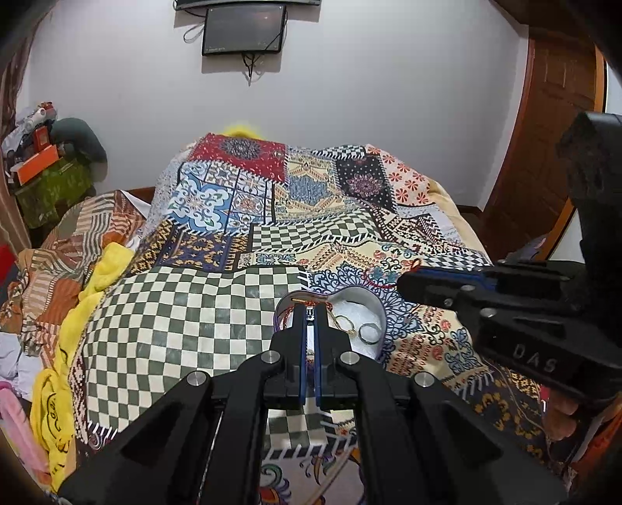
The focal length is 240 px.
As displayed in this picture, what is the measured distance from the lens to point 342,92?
1126mm

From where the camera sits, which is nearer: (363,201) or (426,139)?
(363,201)

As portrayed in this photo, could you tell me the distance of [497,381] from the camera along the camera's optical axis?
0.152 metres

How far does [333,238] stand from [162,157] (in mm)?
1332

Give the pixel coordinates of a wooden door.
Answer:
[544,136]

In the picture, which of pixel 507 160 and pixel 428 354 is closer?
pixel 428 354

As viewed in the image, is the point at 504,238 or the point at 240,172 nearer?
the point at 240,172

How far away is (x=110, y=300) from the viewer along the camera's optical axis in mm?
193

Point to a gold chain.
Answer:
(344, 324)

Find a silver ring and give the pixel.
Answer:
(369, 333)

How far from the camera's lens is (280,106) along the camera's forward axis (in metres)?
1.130

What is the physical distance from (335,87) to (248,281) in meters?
1.284

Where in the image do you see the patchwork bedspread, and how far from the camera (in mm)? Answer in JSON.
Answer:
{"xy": [194, 295], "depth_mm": 215}

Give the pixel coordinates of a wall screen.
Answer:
[243, 28]

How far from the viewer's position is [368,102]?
3.883ft

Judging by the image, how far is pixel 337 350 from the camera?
0.088 metres

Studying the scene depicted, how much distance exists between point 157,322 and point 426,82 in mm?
1701

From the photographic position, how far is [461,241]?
1.599ft

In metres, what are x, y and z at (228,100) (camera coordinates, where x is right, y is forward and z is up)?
(-0.444, 1.044, 0.802)

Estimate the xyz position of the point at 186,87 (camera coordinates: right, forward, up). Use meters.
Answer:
(-0.666, 0.925, 0.868)

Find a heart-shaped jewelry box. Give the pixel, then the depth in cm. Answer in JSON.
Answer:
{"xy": [375, 306], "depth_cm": 21.8}

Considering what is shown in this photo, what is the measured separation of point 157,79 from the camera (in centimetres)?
83.0

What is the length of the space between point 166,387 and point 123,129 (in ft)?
4.955
